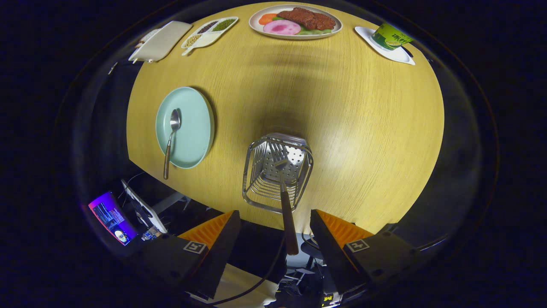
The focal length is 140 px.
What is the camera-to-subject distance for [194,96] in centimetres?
23.5

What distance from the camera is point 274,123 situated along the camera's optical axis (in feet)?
0.77

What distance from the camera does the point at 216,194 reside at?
321 millimetres

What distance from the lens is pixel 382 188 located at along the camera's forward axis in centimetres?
23.0

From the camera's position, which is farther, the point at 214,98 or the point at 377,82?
the point at 214,98

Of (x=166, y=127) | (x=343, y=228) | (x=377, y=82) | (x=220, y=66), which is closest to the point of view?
(x=343, y=228)

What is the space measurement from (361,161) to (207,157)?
0.32m

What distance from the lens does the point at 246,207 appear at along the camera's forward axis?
0.31 metres

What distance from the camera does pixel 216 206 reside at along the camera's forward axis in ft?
1.11

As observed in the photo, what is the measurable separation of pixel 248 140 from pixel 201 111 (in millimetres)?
127

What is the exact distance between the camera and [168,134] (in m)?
0.28

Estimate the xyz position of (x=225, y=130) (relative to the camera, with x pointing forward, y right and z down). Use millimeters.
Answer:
(255, -99, -66)

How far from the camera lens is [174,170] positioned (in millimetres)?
332

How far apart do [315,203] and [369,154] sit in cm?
15.5

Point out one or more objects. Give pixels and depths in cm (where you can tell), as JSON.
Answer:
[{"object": "pale green plate", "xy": [196, 124], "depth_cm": 25.9}, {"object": "fork", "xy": [285, 201]}, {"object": "white tray", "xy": [403, 56]}, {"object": "lit screen", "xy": [112, 217]}, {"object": "spoon", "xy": [171, 136], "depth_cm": 27.2}, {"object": "wire cutlery holder", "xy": [256, 188]}]

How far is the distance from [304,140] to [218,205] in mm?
292

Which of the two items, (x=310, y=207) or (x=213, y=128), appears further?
(x=310, y=207)

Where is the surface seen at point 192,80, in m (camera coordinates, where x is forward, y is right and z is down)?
(0.229, -0.194, -0.211)
